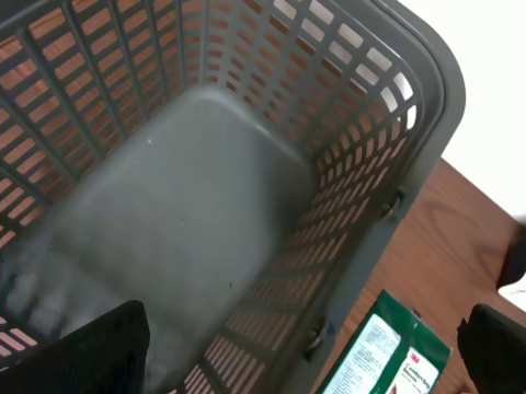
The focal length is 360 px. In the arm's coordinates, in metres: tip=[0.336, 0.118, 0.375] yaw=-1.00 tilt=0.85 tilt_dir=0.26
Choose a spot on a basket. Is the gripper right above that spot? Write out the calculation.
Basket: at (203, 138)
Spot straight below the gripper: (206, 323)
Error right in the picture ≈ -0.028 m
Error up in the picture ≈ 0.237 m
Picture right, in the arm's axes = (cos(yaw), sin(yaw)) = (cos(-1.00), sin(-1.00)) = (0.540, -0.841)
Picture up, in the arm's axes = (-sin(yaw), cos(yaw)) = (0.841, 0.540)
Move = error right × picture right + error up × picture up = -0.028 × (0.540, -0.841) + 0.237 × (0.841, 0.540) = (0.184, 0.152) m
Goal = tip + move = (0.336, 0.118) + (0.184, 0.152) = (0.520, 0.270) m
Distance to move = √(0.184² + 0.152²) = 0.239 m
Lined up (within 0.02 m)? 0.239 ≥ 0.02, so no
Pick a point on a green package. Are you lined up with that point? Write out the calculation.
Green package: at (390, 362)
Spot straight below the gripper: (206, 323)
Error right in the picture ≈ 0.247 m
Error up in the picture ≈ -0.049 m
Picture right, in the arm's axes = (cos(yaw), sin(yaw)) = (cos(-1.00), sin(-1.00)) = (0.540, -0.841)
Picture up, in the arm's axes = (-sin(yaw), cos(yaw)) = (0.841, 0.540)
Move = error right × picture right + error up × picture up = 0.247 × (0.540, -0.841) + (-0.049) × (0.841, 0.540) = (0.092, -0.234) m
Goal = tip + move = (0.336, 0.118) + (0.092, -0.234) = (0.428, -0.116) m
Distance to move = √(0.092² + (-0.234)²) = 0.251 m
Lined up (within 0.02 m)? 0.251 ≥ 0.02, so no
